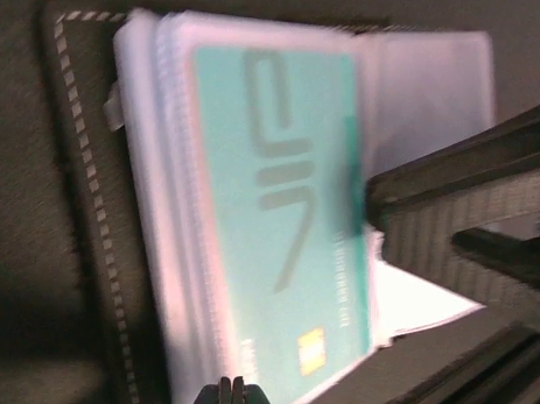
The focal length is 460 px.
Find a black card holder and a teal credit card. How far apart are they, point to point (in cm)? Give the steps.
Black card holder: pixel (81, 25), depth ≈ 8.7 cm
Teal credit card: pixel (278, 108), depth ≈ 10.3 cm
Difference across the image ≈ 4.1 cm
Depth difference = 10.3 − 8.7 = 1.6 cm
Distance = √(difference across the image² + depth difference²) = √(4.1² + 1.6²) = 4.4 cm
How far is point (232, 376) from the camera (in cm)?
10.1
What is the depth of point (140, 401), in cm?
10.1
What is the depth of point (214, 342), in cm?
9.8
